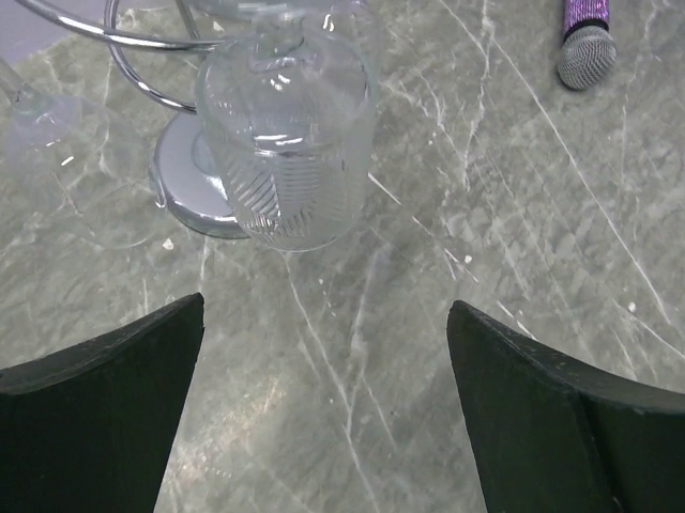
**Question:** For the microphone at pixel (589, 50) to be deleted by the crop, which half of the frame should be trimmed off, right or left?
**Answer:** Right.

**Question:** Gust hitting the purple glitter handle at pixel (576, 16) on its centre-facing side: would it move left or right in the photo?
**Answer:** Right.

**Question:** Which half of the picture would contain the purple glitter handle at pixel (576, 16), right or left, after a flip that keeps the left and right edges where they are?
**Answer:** Right.

